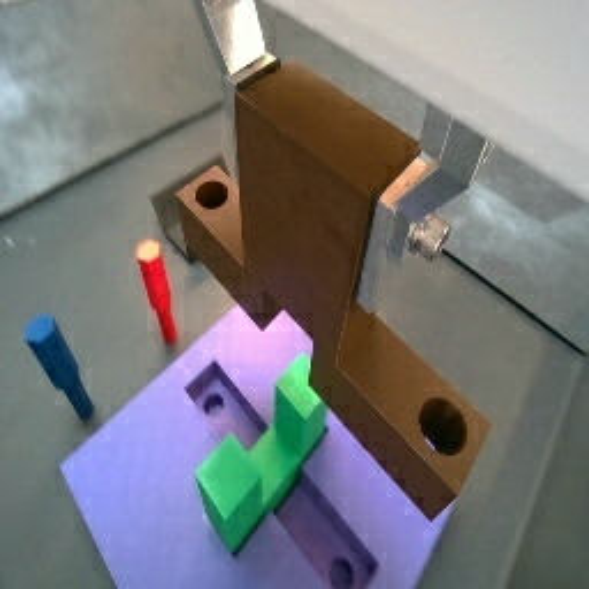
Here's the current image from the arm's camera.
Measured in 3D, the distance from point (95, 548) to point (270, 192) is 28.3 cm.
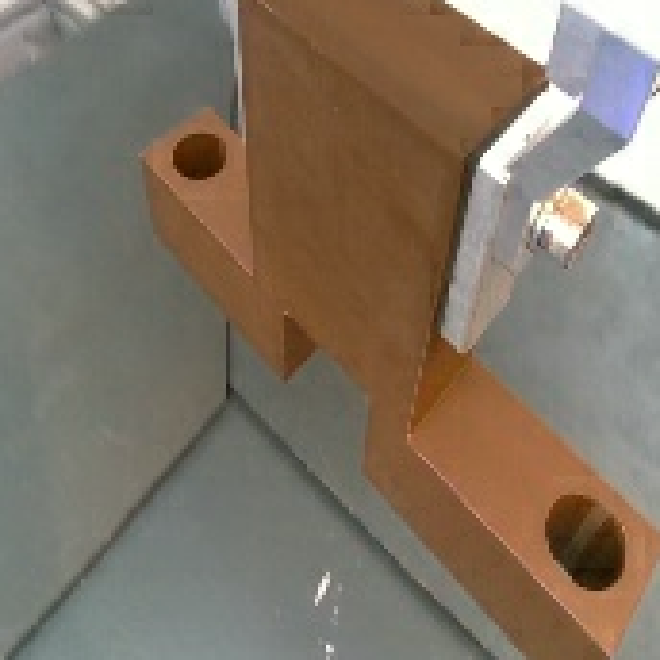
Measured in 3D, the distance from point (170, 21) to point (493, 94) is 33.5 cm.
